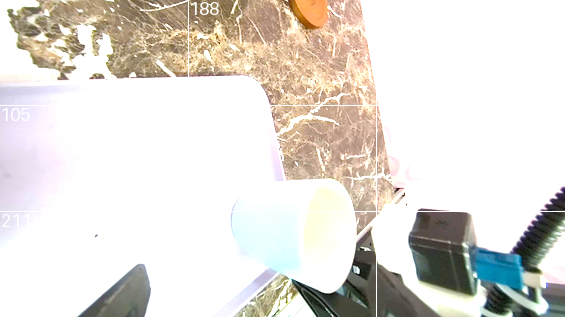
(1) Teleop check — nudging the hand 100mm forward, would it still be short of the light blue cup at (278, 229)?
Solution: no
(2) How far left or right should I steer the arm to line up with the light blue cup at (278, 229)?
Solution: 19mm to the right
